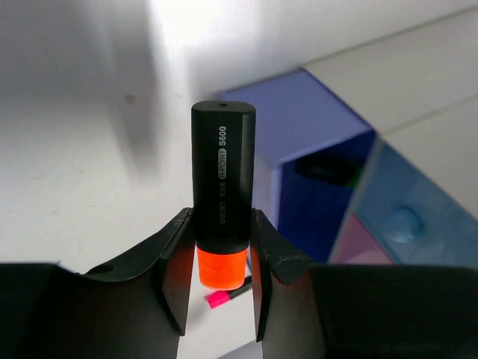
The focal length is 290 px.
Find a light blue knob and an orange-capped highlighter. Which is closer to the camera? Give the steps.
Light blue knob: at (404, 227), depth ≈ 15.9 cm
Orange-capped highlighter: at (222, 125), depth ≈ 11.4 cm
Comparison: 11.4 < 15.9
Answer: orange-capped highlighter
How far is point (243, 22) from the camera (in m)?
0.168
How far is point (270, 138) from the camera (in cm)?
16.1
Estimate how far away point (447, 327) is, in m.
0.029
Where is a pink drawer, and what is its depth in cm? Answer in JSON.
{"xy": [355, 246], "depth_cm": 23.1}
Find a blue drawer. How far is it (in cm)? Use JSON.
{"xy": [419, 224], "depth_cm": 15.6}
